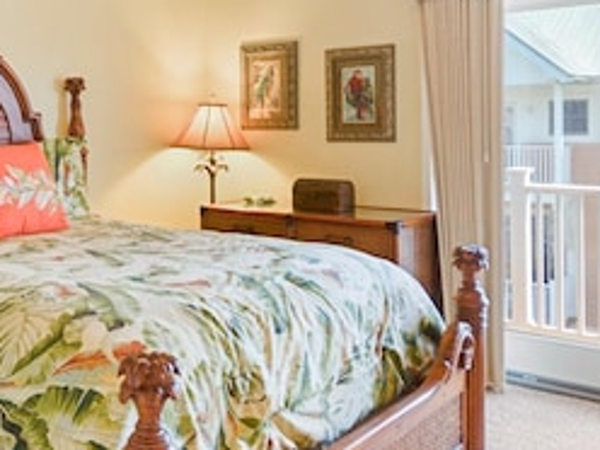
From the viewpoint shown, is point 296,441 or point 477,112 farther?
point 477,112

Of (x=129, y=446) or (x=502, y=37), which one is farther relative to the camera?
(x=502, y=37)

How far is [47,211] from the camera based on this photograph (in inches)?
121

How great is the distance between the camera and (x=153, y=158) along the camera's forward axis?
14.4 feet

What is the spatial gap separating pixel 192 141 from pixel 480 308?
88.6 inches

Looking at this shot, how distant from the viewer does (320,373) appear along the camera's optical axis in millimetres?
1988

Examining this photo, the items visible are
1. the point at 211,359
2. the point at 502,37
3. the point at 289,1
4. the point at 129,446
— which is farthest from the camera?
the point at 289,1

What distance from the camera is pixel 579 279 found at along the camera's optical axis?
12.7 ft

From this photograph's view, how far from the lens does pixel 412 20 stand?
151 inches

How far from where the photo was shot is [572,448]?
3.13 meters

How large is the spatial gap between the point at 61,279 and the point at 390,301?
1031 millimetres

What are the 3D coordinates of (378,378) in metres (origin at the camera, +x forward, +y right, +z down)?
(2.26, 0.22, 0.45)

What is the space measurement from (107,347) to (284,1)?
321 cm

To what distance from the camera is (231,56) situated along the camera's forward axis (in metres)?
4.57

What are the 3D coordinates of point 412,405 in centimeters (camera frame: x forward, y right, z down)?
(222, 31, 52)

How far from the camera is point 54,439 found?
149cm

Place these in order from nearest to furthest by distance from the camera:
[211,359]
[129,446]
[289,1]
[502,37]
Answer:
1. [129,446]
2. [211,359]
3. [502,37]
4. [289,1]

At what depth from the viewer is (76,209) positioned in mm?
3532

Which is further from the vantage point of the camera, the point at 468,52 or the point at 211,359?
the point at 468,52

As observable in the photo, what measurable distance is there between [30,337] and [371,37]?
2.89 meters

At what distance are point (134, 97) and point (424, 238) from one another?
6.13 feet

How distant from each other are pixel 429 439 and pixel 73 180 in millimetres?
2154

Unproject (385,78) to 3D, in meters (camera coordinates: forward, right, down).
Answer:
(3.98, 0.46, -0.81)
